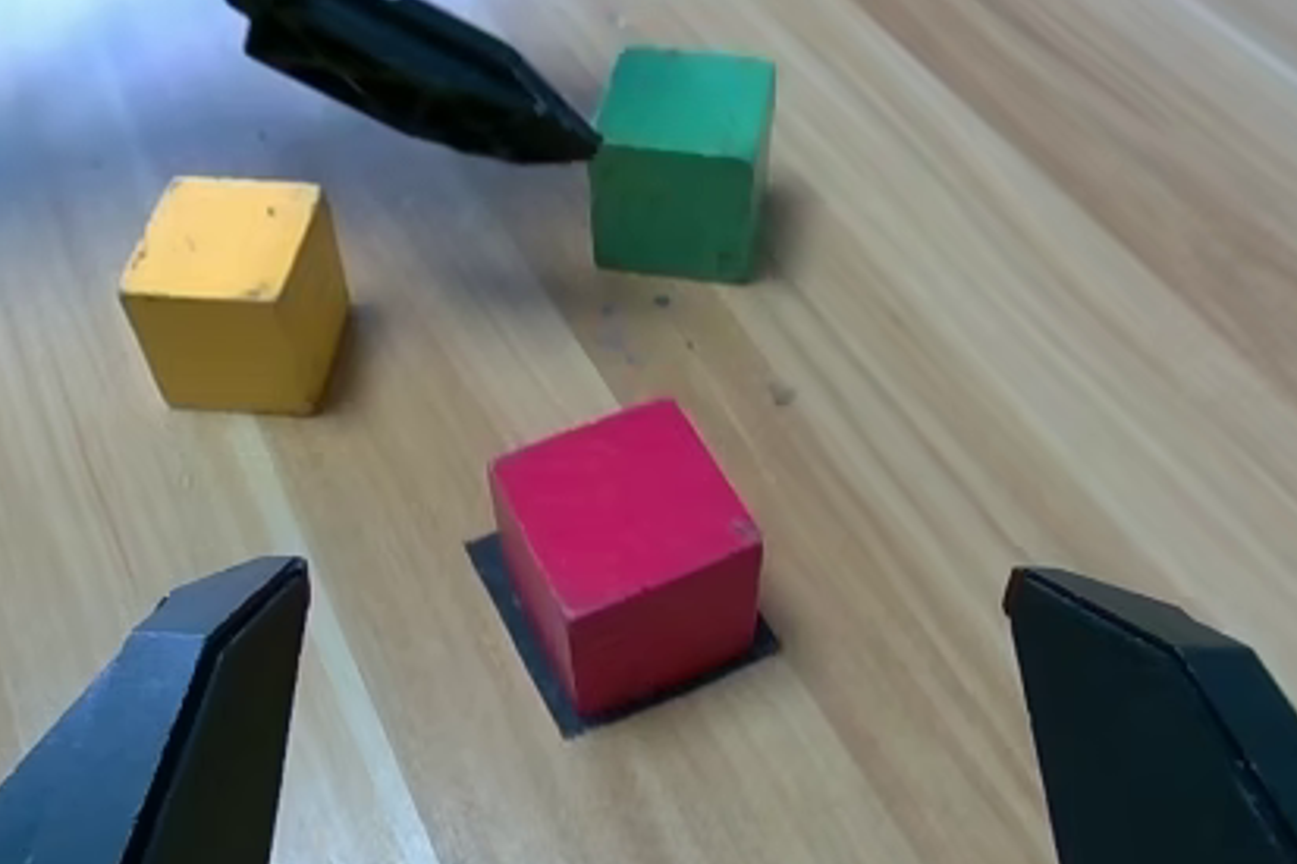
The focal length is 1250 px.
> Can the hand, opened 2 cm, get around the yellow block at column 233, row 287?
Nope
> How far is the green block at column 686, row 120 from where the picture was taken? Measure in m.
It's about 0.301 m away.
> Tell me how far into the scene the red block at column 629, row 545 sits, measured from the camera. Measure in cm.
Looks like 23.0 cm.
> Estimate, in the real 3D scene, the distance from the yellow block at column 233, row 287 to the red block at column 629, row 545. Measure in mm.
approx 113 mm
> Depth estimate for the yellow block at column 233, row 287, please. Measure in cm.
Around 27.7 cm.
